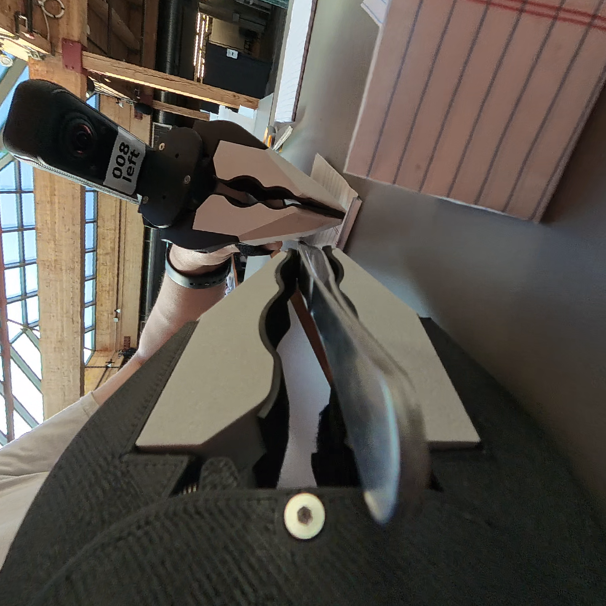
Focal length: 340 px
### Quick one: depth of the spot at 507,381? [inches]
3.2 inches, roughly.

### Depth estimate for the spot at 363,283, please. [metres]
The camera is 0.109 metres from the spot at 363,283.

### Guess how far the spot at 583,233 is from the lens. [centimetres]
It's about 6.7 centimetres away.

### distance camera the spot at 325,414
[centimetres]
It's 18.4 centimetres away.

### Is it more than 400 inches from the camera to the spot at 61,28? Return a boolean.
false

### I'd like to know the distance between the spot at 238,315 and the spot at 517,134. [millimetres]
They're about 80 millimetres apart.

